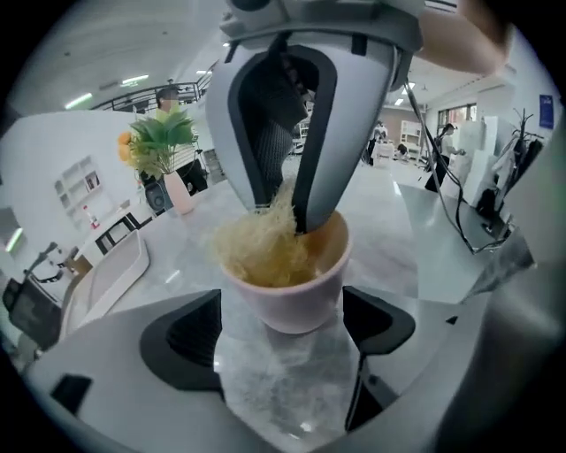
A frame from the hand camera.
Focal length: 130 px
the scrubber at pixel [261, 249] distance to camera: 0.071 metres
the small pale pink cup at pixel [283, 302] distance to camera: 0.068 metres
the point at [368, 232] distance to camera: 0.193 metres
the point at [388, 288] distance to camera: 0.117 metres
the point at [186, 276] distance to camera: 0.168 metres
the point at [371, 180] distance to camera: 0.366 metres
